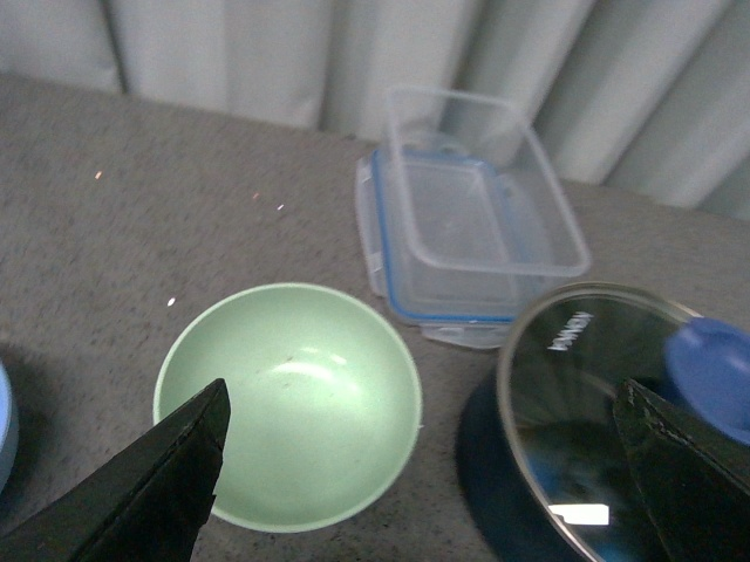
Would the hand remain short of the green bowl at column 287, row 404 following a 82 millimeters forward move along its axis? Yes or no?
Yes

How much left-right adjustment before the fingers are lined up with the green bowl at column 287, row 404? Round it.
To be in line with the green bowl at column 287, row 404, the fingertips should slide 0.06 meters to the left.

